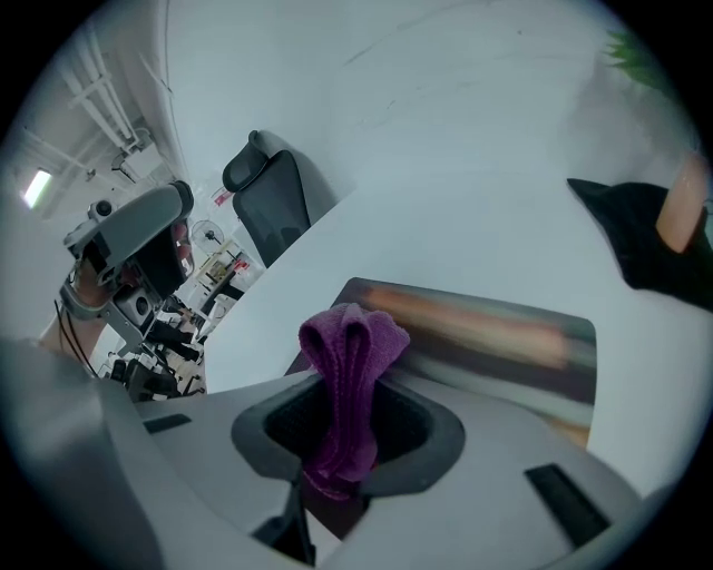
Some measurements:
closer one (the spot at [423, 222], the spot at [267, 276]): The spot at [423, 222].
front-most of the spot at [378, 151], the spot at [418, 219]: The spot at [418, 219].
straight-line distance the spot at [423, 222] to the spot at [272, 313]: 27 centimetres.
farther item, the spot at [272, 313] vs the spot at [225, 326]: The spot at [225, 326].
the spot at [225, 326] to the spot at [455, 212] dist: 47 centimetres.
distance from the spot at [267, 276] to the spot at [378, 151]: 40 centimetres.
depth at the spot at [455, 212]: 21 centimetres.
